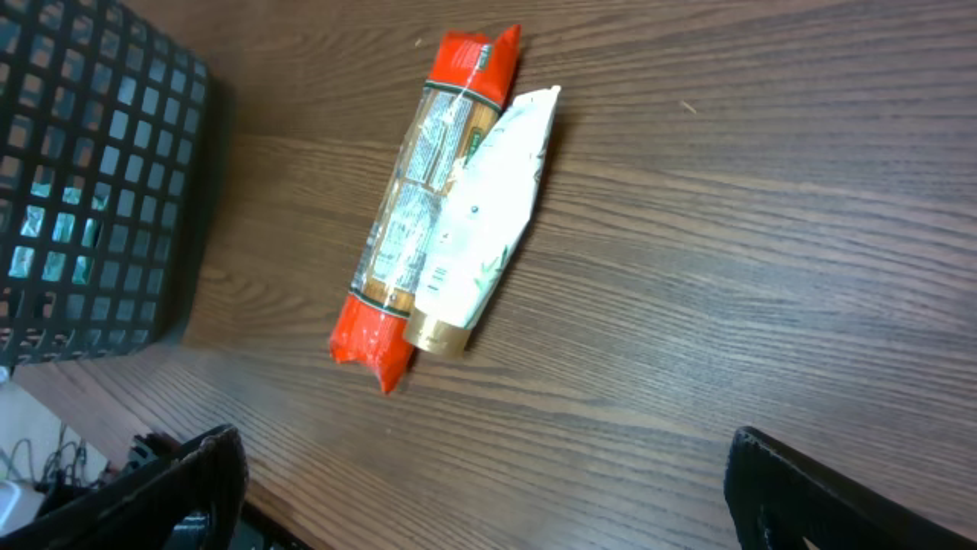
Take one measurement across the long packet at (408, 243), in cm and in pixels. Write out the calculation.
Real span: about 27.7 cm
Edges: (364, 365), (485, 37)
Apparent span = sqrt((485 - 364)^2 + (365 - 37)^2) = 350 px
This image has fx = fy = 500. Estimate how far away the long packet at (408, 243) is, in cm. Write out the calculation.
Distance from the camera = focal length * real span / apparent span = 500 * 27.7 / 350 = 39.6 cm
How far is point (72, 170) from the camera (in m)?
0.456
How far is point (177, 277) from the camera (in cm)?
56.3
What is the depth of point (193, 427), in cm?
54.3
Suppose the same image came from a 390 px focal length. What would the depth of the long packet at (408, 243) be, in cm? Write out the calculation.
Distance from the camera = focal length * real span / apparent span = 390 * 27.7 / 350 = 30.9 cm
